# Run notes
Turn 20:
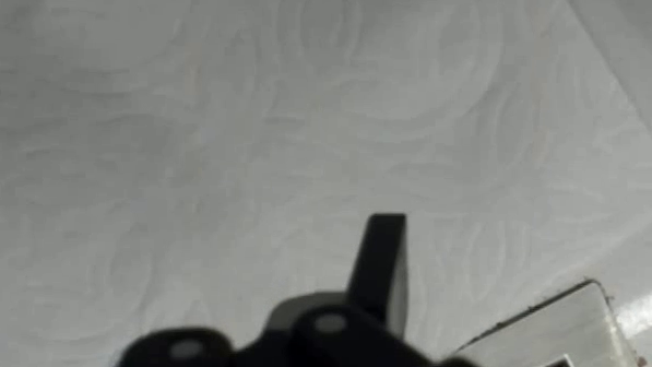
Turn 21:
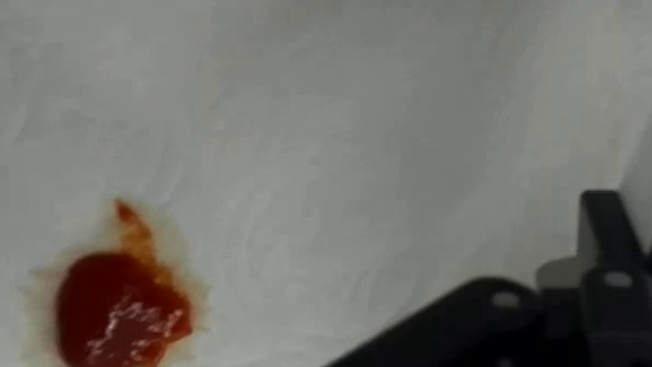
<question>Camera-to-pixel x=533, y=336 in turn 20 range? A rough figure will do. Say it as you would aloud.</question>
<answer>Nine inches.</answer>
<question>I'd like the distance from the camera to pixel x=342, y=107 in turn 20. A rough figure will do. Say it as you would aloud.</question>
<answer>Eight inches.</answer>
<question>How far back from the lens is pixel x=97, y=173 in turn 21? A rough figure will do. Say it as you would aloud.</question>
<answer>Eight inches.</answer>
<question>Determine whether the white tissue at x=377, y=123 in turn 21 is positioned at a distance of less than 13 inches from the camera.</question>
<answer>Yes.</answer>
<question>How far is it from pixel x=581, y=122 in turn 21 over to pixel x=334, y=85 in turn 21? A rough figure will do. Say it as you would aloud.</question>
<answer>Three inches.</answer>
